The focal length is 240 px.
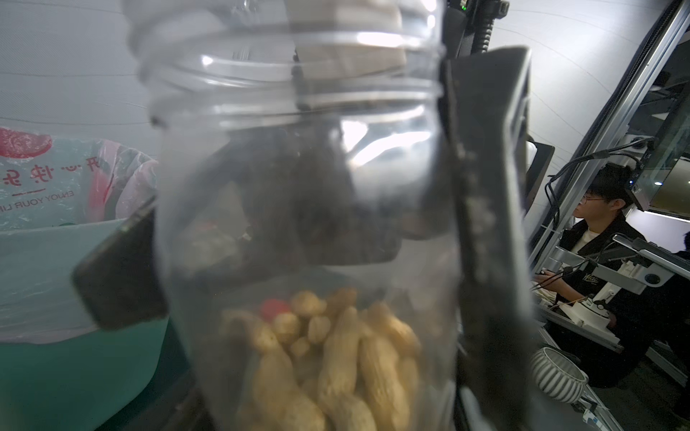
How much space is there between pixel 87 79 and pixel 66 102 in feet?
0.185

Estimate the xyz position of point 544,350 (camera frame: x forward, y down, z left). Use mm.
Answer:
(603, 335, -509)

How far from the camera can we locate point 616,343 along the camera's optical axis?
35.93 inches

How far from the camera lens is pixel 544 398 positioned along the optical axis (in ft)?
1.831

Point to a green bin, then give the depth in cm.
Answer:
(74, 372), 21.2 cm

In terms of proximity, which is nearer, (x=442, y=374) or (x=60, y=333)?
(x=442, y=374)

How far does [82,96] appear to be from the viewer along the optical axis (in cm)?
48.5

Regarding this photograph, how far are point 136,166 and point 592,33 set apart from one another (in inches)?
37.19

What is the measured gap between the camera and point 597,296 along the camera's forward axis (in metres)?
1.023

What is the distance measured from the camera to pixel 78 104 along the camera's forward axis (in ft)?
1.588

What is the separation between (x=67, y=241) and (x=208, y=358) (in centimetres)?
17.5

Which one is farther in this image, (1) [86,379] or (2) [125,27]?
(2) [125,27]

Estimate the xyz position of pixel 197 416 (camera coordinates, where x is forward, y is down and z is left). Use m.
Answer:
(0.063, 0.051, 0.037)

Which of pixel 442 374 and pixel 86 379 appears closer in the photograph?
pixel 442 374

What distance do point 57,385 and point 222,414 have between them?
0.269m

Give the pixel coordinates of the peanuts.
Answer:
(336, 355)

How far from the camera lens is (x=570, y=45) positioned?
1.873ft

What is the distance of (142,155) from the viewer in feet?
1.047

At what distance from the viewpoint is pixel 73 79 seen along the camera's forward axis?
0.462 meters
